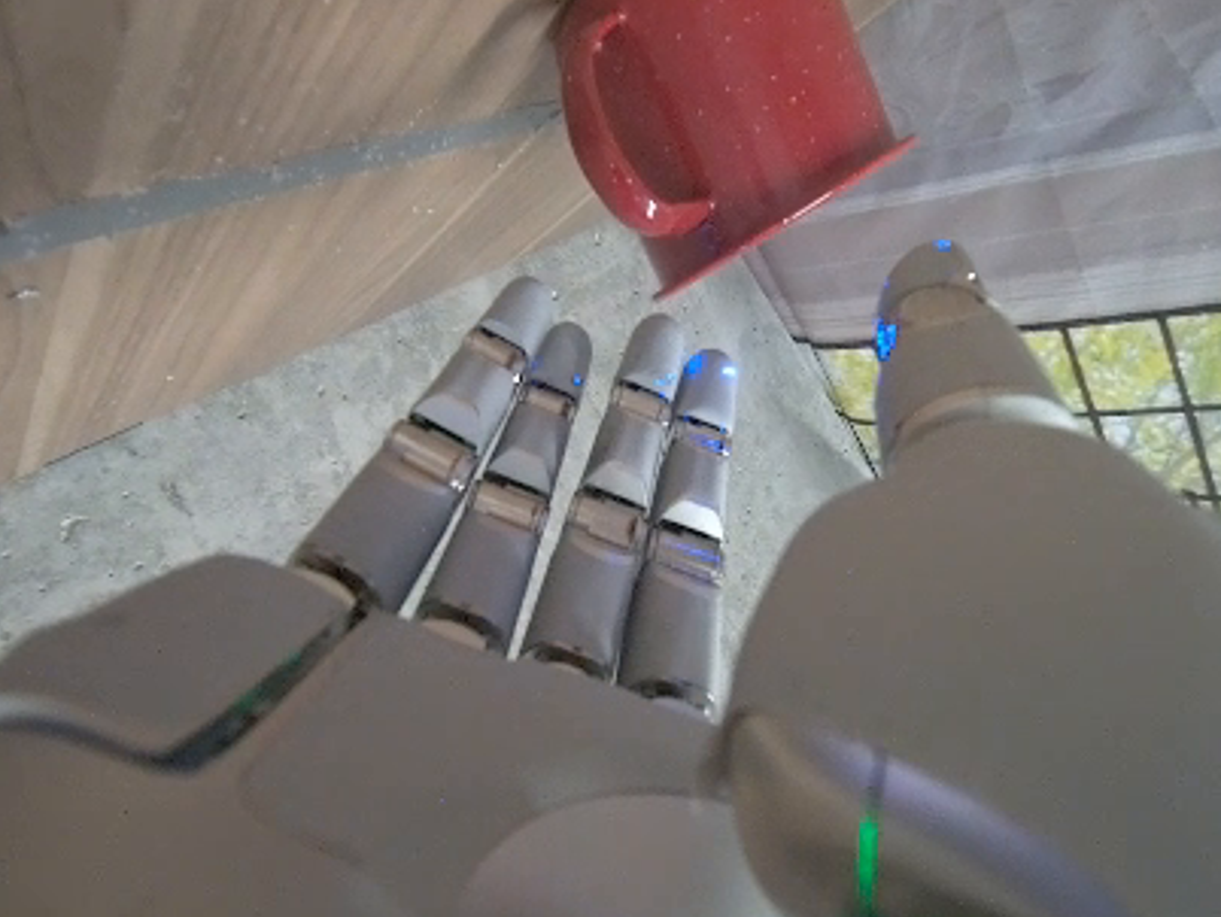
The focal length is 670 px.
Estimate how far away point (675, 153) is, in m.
0.181
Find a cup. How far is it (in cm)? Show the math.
Pixel: (712, 95)
Endpoints: (576, 150), (845, 16)
Size in pixels = sqrt((845 - 576)^2 + (150 - 16)^2) = 301 px
Actual size: about 7.5 cm
Depth = focal length * actual size / size in pixels = 670 * 7.5 / 301 = 16.7 cm
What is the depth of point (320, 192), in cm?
20.9
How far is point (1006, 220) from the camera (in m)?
0.486
